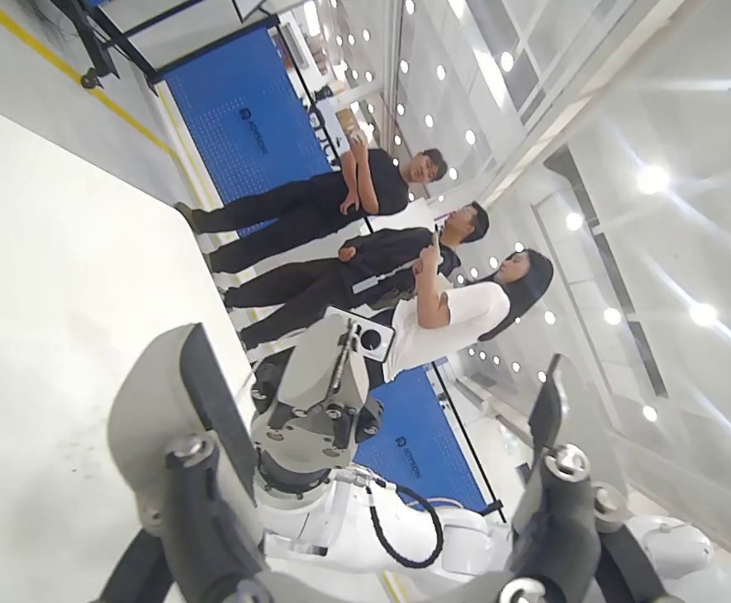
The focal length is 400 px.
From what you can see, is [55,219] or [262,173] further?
[262,173]

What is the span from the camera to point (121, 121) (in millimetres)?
2498

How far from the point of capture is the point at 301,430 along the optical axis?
239 mm

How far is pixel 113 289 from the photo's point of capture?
45.1cm

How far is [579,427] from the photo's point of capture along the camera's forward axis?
0.307 ft

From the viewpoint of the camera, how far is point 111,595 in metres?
0.071

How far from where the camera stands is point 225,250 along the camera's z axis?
8.012 feet

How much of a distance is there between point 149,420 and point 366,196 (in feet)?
7.535

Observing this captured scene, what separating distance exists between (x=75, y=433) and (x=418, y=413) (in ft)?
10.204

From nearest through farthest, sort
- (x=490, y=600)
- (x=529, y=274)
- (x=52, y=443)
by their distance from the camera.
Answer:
(x=490, y=600), (x=52, y=443), (x=529, y=274)

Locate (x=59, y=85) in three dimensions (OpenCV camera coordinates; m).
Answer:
(-1.461, -1.032, 2.009)

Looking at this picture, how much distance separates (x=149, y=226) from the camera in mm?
601

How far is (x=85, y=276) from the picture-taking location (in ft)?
1.367

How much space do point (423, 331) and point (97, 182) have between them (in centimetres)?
109.4

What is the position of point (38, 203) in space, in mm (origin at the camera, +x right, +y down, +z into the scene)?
(-312, -93, 396)

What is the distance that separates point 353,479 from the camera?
0.321 m

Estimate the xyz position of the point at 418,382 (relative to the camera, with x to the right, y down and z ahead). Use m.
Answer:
(0.441, 0.676, 3.239)

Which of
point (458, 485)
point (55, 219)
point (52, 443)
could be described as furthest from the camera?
point (458, 485)

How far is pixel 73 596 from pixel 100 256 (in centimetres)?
33.9

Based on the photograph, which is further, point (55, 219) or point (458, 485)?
point (458, 485)

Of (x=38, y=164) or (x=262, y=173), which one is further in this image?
(x=262, y=173)

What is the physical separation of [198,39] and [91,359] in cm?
366.1

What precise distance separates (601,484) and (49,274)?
449 millimetres
